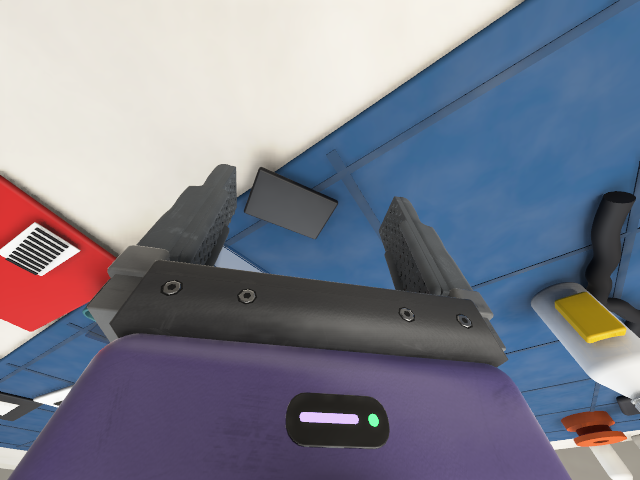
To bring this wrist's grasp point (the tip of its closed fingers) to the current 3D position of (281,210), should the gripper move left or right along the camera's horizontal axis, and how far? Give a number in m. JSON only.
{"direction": "left", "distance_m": 0.029}

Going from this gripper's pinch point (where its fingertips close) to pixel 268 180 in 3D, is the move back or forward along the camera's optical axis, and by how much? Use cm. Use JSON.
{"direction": "forward", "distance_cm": 3.6}

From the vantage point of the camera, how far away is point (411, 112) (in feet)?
0.540

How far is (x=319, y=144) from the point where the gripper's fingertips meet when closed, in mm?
54

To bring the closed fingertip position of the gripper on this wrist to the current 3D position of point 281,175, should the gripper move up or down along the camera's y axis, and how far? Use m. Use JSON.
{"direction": "up", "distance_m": 0.027}

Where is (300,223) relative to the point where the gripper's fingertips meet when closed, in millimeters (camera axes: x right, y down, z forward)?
(-14, 10, 63)

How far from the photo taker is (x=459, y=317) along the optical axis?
0.069m

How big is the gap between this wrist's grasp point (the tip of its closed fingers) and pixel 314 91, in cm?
7.6

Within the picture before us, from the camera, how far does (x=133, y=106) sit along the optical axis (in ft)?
0.544

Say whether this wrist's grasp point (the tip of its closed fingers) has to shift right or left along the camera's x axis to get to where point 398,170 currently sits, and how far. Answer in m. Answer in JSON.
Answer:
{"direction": "right", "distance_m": 0.066}

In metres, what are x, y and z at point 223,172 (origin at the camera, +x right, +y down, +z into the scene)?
(-0.051, -0.035, 0.126)

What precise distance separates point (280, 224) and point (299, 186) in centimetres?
4.1

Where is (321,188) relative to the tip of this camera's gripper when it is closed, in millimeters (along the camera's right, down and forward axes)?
(5, -18, 46)

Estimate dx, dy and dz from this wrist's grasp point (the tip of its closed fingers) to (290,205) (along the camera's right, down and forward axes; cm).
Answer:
(-2.1, -0.5, 5.1)

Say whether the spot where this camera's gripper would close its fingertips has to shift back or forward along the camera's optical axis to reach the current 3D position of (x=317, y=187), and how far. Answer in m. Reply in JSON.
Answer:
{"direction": "forward", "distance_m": 0.046}

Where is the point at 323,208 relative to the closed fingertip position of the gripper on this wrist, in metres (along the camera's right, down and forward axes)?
(0.006, -0.003, 0.053)

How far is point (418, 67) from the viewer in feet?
0.507

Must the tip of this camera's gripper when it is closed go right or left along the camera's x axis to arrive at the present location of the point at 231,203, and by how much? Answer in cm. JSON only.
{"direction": "left", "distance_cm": 4.6}

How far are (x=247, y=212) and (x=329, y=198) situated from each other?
7.1 centimetres

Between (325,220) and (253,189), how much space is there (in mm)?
66
